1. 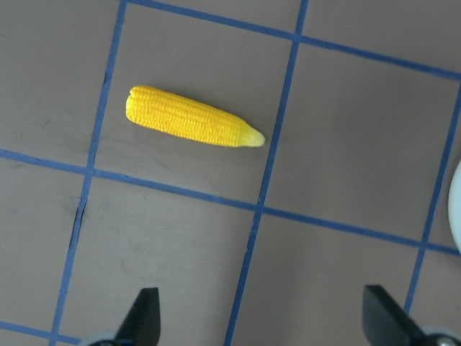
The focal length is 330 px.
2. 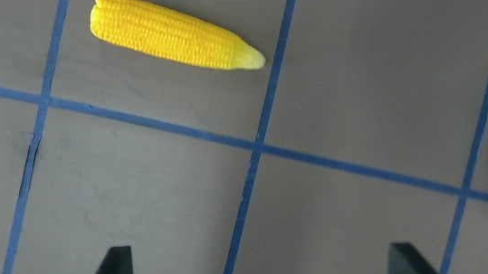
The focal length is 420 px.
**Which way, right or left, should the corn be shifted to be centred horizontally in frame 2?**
right

